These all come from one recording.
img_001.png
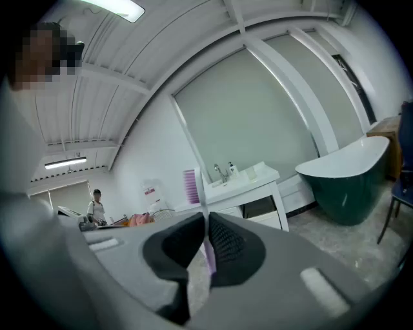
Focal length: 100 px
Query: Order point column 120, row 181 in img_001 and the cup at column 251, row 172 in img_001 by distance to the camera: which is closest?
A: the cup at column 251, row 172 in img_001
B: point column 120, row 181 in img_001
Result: A
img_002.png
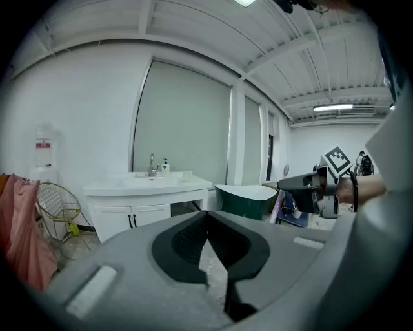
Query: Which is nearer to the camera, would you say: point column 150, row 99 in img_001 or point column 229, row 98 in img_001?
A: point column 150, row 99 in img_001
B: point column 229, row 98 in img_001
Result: B
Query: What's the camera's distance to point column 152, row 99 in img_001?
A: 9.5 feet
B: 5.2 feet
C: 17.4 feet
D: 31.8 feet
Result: B
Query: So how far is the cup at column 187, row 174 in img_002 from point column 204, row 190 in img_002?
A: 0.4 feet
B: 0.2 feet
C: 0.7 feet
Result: C
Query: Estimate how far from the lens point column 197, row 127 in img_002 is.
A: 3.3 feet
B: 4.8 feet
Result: B
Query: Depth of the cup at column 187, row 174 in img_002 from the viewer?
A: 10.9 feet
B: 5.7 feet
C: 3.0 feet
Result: C
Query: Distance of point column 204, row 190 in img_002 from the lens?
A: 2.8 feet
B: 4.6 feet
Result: A
